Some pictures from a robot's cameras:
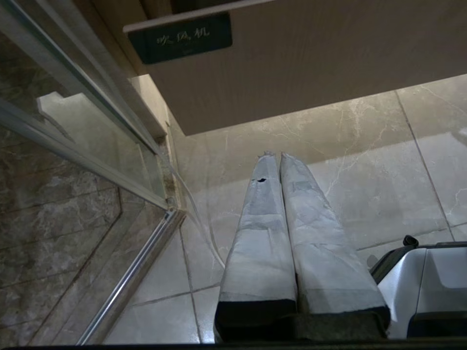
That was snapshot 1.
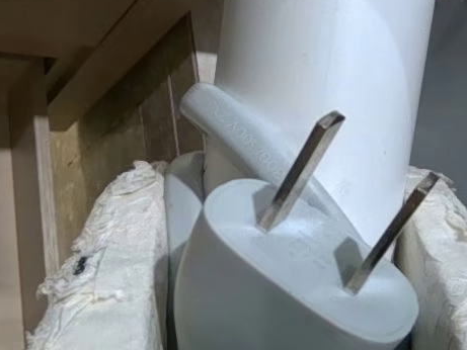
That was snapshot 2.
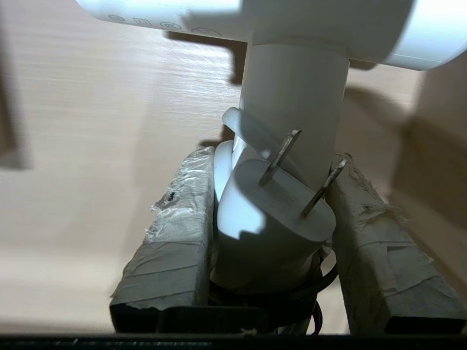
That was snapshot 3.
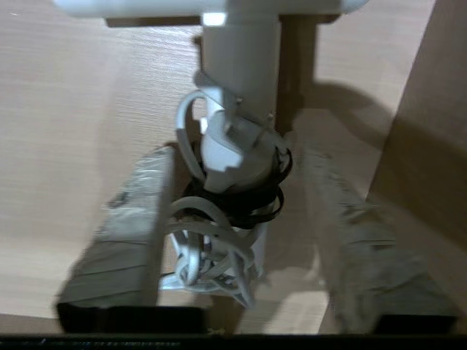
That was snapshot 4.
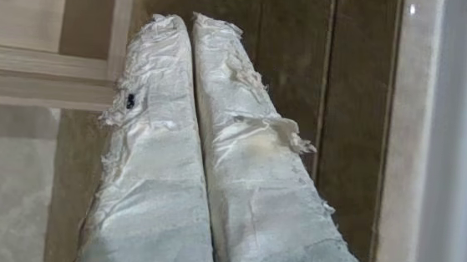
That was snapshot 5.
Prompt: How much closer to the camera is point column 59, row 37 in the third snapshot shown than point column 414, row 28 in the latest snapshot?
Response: 219 mm.

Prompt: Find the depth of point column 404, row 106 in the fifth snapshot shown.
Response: 395 mm.

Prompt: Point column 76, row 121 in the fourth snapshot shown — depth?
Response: 155 mm.

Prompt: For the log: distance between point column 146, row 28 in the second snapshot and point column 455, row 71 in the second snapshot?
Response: 687 mm.

